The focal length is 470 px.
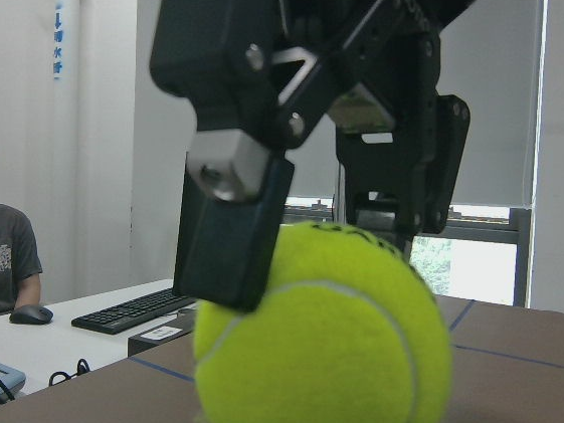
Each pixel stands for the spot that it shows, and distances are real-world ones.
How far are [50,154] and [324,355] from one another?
8.742 ft

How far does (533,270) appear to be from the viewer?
2234 mm

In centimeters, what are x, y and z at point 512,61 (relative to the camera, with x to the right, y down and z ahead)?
(113.1, -73.7, 228.4)

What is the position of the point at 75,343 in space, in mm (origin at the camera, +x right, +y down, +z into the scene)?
(-470, 301, 1067)

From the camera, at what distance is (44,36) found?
2.519 meters

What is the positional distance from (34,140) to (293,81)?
2.758 metres

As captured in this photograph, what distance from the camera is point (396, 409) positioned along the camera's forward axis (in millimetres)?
99

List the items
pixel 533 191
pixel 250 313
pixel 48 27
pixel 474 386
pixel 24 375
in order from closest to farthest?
pixel 250 313 < pixel 474 386 < pixel 24 375 < pixel 533 191 < pixel 48 27

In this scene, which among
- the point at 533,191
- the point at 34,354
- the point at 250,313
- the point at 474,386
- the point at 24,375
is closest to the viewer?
the point at 250,313

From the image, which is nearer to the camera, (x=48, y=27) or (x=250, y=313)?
(x=250, y=313)

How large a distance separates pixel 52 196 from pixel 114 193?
334 millimetres

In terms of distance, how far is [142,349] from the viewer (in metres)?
0.918

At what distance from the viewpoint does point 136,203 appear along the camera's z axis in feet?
7.646

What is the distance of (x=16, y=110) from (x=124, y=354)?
1947mm

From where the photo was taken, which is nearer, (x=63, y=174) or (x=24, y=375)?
(x=24, y=375)

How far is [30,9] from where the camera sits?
2.438 metres

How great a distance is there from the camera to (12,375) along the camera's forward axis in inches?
32.31

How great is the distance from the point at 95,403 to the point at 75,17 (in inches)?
88.26

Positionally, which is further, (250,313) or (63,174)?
(63,174)

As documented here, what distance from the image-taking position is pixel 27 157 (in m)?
2.506

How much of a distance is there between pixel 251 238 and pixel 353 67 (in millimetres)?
53

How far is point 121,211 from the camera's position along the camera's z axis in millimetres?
2339

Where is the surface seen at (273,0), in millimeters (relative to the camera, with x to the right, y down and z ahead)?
(-2, -46, 100)
